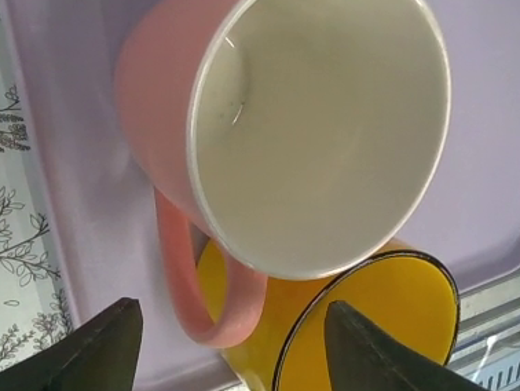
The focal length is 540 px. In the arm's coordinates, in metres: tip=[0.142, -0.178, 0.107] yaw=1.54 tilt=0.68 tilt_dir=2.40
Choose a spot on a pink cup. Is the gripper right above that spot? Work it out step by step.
Pink cup: pixel (285, 90)
Spot straight below the gripper: (129, 211)
Offset right in the image ≈ 0.053 m
Offset up in the image ≈ 0.052 m
Image right, in the arm's axes = (cos(yaw), sin(yaw)) = (cos(1.54), sin(1.54)) = (0.031, 1.000)
Image up, in the arm's axes = (-sin(yaw), cos(yaw)) = (-1.000, 0.031)
Move = offset right × image right + offset up × image up = 0.053 × (0.031, 1.000) + 0.052 × (-1.000, 0.031) = (-0.050, 0.055) m
Target = tip + move = (0.142, -0.178) + (-0.050, 0.055) = (0.092, -0.123) m
Length of the move = √((-0.050)² + 0.055²) = 0.074 m
Lined up (within 0.02 m)? 0.074 ≥ 0.02, so no
